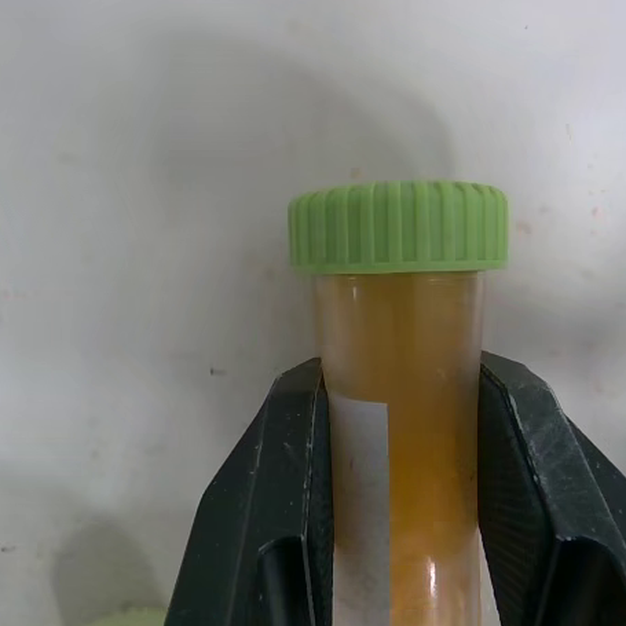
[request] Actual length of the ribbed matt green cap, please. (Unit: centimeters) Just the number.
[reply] 3.1
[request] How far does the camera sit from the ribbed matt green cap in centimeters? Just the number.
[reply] 7.0
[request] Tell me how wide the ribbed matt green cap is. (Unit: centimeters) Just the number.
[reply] 1.2
